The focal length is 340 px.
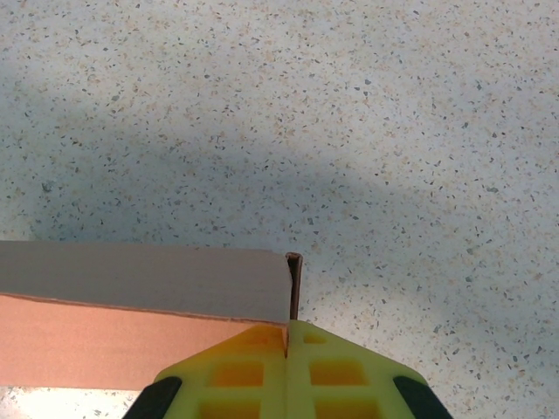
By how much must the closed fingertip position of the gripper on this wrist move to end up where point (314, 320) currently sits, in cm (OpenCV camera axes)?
(1.9, 2.9, 10.8)

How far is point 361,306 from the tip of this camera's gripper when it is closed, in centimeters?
12.1

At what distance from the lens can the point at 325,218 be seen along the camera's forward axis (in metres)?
0.214

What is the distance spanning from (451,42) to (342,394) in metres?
0.265

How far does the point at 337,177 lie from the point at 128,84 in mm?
154

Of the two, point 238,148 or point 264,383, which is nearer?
point 264,383

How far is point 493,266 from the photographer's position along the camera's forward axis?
8.25 inches

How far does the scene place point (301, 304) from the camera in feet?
0.664

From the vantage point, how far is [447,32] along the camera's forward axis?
24.4 cm

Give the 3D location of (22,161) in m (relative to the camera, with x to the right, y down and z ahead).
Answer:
(-0.166, -0.034, 0.218)

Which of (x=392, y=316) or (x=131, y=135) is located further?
(x=131, y=135)

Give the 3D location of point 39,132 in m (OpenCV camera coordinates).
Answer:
(-0.158, -0.053, 0.222)

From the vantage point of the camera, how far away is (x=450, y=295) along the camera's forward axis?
0.674 feet

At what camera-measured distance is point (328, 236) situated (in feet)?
0.694

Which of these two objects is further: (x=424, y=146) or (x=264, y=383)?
(x=424, y=146)

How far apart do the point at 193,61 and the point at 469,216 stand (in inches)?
8.29

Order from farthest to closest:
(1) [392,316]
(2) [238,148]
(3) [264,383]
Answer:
1. (2) [238,148]
2. (1) [392,316]
3. (3) [264,383]

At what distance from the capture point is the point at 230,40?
0.239 m

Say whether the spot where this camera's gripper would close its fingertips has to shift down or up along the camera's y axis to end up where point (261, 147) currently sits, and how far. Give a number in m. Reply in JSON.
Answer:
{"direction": "up", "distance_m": 0.078}

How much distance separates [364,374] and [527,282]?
7.72 inches

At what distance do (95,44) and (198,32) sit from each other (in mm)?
72

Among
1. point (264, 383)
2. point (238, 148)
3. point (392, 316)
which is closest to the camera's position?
point (264, 383)

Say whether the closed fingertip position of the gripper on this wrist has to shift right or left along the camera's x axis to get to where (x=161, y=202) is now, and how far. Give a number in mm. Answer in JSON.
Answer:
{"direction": "left", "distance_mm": 76}

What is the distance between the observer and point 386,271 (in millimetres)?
208

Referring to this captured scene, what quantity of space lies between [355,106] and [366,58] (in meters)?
0.038

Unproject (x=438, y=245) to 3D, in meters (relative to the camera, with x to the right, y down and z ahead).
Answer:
(0.098, 0.020, 0.212)

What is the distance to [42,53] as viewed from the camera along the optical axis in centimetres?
23.4
